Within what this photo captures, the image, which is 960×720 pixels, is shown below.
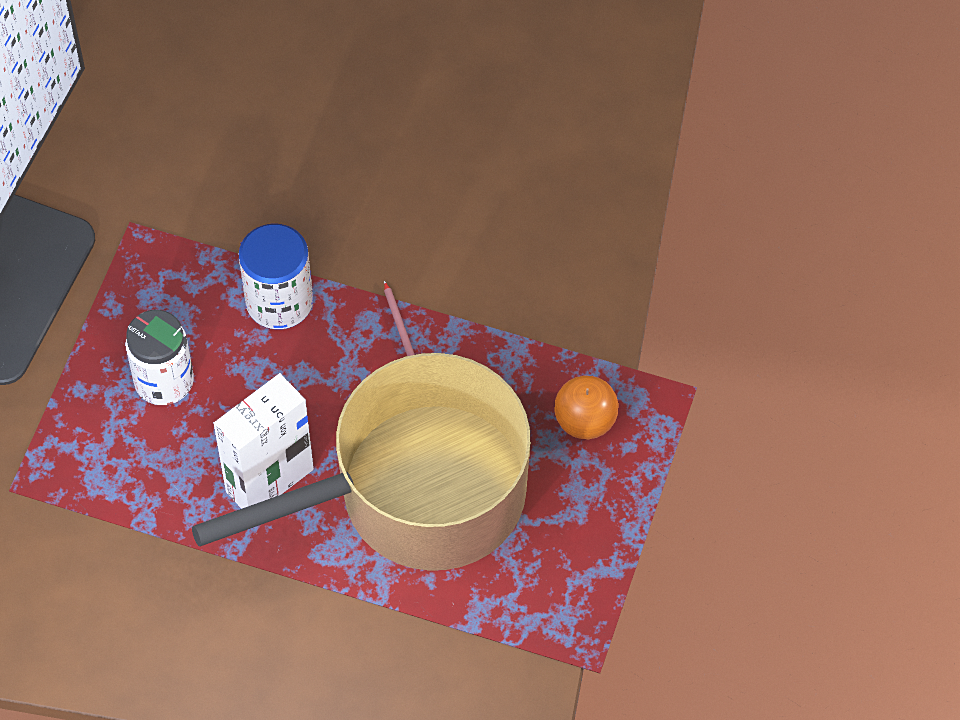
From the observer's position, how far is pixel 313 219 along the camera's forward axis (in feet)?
11.173

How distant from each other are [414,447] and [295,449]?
14.6 cm

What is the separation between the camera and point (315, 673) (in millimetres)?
3151

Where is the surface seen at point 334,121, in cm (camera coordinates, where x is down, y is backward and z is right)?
(-27.0, -346.6, -16.5)

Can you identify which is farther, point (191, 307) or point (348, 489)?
point (191, 307)

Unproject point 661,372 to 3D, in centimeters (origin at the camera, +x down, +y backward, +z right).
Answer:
(1.7, -409.1, 24.3)

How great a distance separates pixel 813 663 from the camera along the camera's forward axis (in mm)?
3894

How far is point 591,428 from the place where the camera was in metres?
3.231

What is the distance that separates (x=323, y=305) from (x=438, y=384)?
0.187 meters

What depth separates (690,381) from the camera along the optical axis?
408.4cm

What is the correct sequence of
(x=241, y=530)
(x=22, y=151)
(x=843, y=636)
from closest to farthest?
(x=241, y=530)
(x=22, y=151)
(x=843, y=636)

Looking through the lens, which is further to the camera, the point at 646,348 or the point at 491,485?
the point at 646,348

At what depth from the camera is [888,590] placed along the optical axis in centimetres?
394.1

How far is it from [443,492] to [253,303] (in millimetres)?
294

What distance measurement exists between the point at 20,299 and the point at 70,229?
0.101 m

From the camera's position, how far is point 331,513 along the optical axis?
323.5 cm

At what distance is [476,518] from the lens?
10.194 feet
